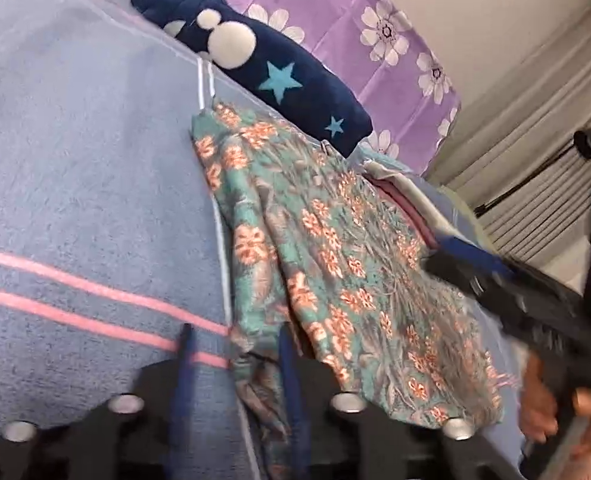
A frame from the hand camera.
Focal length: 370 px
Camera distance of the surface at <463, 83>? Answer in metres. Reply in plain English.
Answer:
Measured from the camera, the surface at <463, 83> is 1.536 metres away.
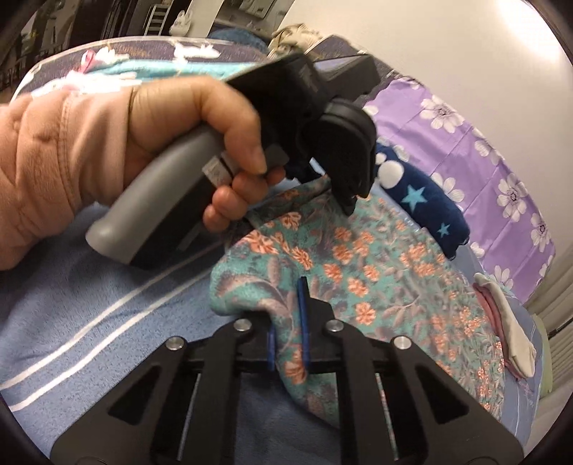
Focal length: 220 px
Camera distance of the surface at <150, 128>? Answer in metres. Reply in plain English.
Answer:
Measured from the camera, the surface at <150, 128> is 0.077 metres away.
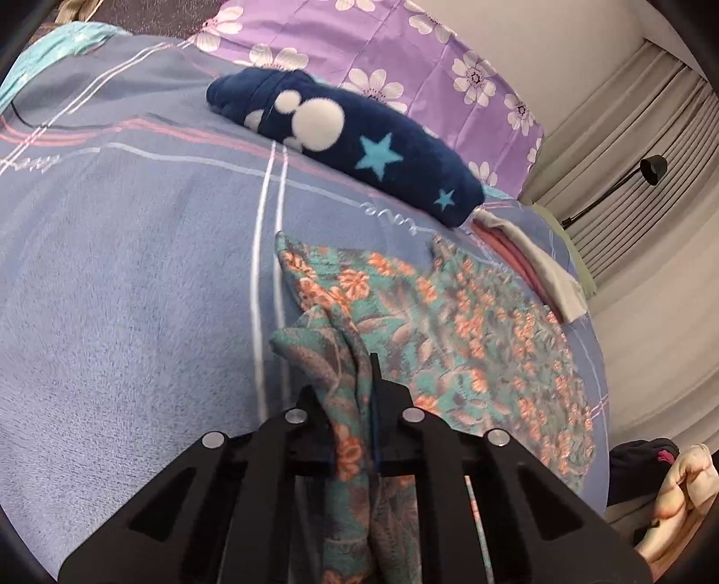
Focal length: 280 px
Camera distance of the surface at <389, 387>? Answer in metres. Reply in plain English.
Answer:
Measured from the camera, the surface at <389, 387> is 0.092 metres away.
